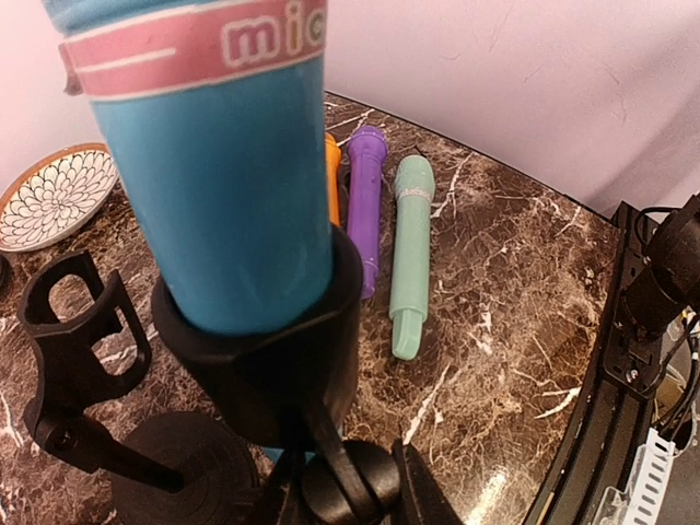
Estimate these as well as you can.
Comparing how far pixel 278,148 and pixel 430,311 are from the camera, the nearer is pixel 278,148.
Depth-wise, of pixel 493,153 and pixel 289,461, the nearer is pixel 289,461.
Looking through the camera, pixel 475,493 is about 22.4 centimetres away.
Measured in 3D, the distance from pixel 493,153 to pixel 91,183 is 59.8 centimetres.
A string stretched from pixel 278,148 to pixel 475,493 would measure 27.3 centimetres.
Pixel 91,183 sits 41.9 centimetres from the camera.
